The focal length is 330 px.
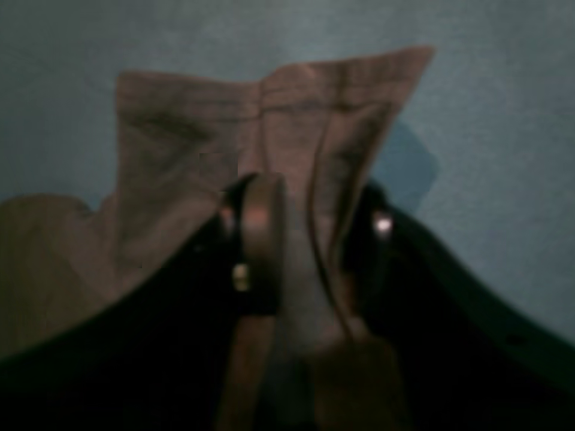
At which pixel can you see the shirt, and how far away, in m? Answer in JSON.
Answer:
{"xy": [188, 120], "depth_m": 0.129}

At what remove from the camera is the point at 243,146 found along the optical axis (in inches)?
5.00

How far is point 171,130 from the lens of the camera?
0.431 ft

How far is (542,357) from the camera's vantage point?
0.156 ft

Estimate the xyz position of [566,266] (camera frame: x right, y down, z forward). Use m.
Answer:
(0.073, 0.013, 0.079)

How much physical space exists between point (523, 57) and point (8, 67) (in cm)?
30.0

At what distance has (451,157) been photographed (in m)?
0.094

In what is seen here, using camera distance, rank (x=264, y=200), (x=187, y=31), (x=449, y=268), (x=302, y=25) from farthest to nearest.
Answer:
(x=187, y=31)
(x=302, y=25)
(x=264, y=200)
(x=449, y=268)

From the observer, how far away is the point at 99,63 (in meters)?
0.184

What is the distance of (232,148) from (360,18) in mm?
64

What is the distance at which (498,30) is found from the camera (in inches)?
3.42

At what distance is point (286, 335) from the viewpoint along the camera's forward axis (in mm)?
106

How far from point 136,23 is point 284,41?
9.2cm

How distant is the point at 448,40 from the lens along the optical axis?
0.094m

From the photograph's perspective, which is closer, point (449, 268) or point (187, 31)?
point (449, 268)

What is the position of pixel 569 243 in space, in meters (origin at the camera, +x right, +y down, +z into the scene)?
(0.073, 0.007, 0.079)

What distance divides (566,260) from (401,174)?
0.049 meters

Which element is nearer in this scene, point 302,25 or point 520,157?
point 520,157
